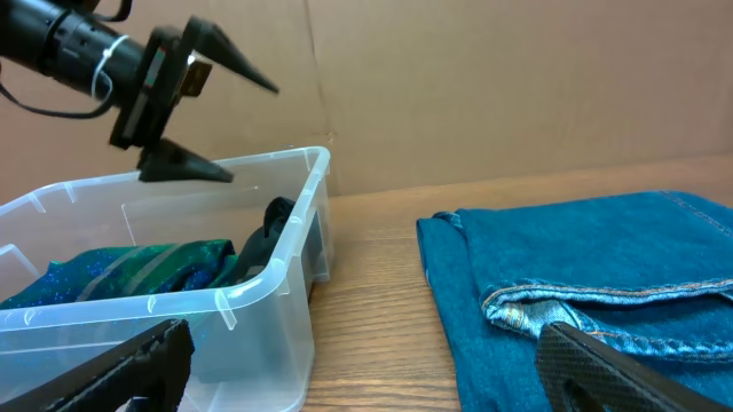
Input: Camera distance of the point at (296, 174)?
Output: About 46.0 cm from the camera.
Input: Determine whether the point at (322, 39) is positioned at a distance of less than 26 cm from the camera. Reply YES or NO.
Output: NO.
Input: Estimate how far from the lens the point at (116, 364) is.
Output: Maybe 6.9 cm.
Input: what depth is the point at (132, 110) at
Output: I'd say 28.8 cm.
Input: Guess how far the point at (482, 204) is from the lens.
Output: 55.3 cm from the camera.
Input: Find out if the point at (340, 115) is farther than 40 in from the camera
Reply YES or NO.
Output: NO.
